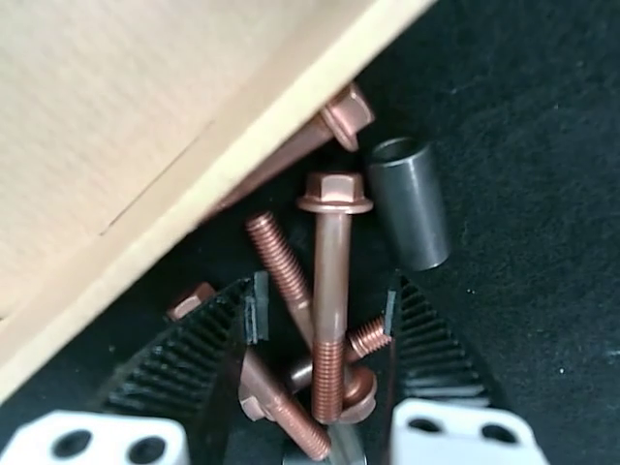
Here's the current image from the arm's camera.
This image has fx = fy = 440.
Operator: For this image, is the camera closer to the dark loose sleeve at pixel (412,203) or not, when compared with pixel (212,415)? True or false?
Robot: false
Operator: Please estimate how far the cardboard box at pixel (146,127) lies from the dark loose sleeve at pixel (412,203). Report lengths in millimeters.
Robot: 73
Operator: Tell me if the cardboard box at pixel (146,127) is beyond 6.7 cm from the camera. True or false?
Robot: true
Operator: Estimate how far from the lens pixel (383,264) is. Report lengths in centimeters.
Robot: 14.1
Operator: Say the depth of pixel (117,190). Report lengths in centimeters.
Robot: 12.4
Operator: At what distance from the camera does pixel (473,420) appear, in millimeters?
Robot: 76
